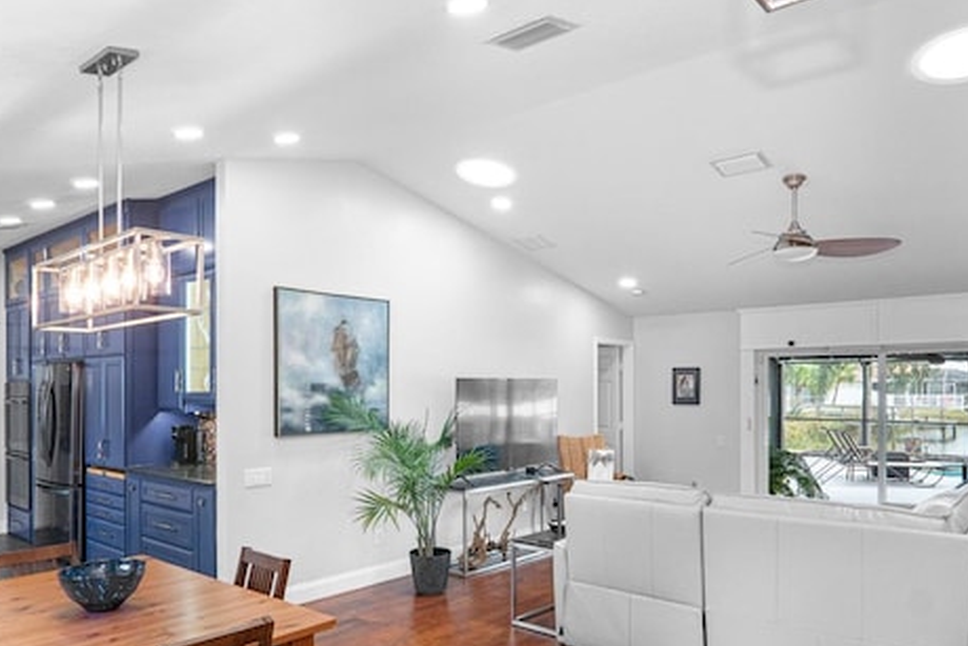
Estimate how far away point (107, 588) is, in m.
2.623
